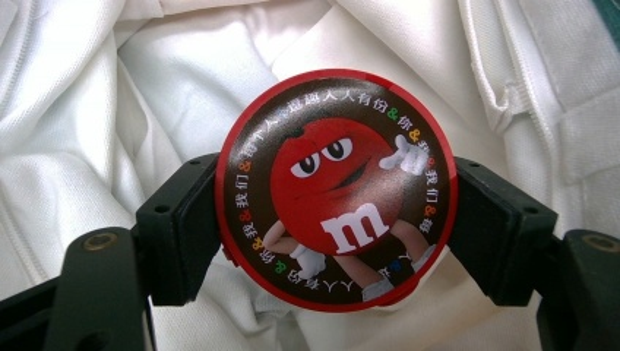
| the round red candy tin real width | 5.9cm |
